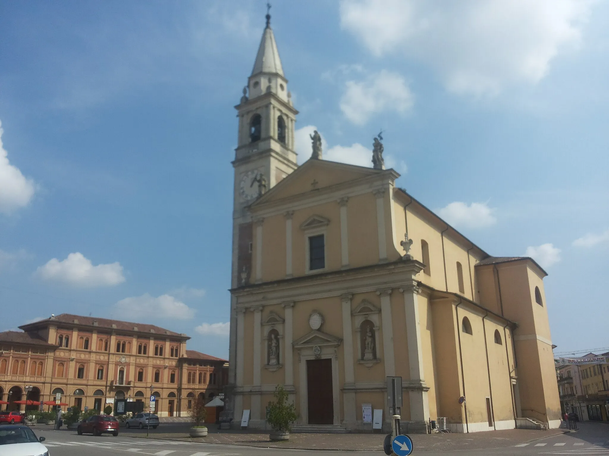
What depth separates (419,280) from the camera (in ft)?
81.8

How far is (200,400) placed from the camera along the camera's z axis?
24625 millimetres

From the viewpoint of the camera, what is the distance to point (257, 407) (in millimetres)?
25484

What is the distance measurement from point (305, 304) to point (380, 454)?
38.0 feet

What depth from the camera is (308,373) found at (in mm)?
24781

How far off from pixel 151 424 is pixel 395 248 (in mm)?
21905

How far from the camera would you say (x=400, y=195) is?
83.9ft

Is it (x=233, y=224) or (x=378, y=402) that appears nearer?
(x=378, y=402)

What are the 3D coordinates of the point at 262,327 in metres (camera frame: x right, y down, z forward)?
(-2.12, 5.07, 26.84)

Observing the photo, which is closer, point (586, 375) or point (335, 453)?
point (335, 453)

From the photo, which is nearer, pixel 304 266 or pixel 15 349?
pixel 304 266

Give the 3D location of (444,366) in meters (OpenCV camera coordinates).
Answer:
(6.22, 6.17, 23.55)

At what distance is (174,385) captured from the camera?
221 ft

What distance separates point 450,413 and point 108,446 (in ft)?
45.4

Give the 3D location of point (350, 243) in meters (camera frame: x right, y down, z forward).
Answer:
(2.21, 0.75, 25.34)

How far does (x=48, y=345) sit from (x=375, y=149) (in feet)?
152

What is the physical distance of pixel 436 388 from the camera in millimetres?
23312

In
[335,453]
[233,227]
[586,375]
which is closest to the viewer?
[335,453]

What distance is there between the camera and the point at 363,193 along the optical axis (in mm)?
25484

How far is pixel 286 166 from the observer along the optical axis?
124 feet

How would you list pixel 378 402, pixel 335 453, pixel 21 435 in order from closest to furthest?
pixel 21 435 → pixel 335 453 → pixel 378 402

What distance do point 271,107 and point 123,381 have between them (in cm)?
4100

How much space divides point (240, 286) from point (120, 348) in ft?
135
